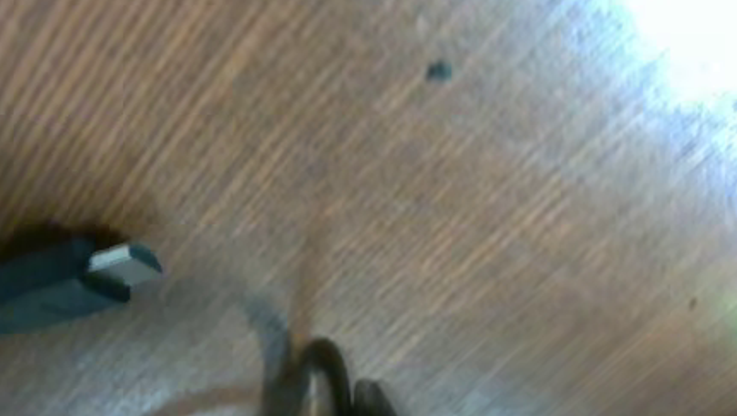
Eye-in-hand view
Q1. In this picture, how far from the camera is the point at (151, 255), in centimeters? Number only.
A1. 12.0

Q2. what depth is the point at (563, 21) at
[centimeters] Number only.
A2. 10.9

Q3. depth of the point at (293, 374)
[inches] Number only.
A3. 5.6

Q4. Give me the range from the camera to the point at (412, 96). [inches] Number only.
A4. 4.4

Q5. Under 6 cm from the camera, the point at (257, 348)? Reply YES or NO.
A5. NO.

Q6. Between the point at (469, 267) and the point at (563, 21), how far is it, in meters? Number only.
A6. 0.058

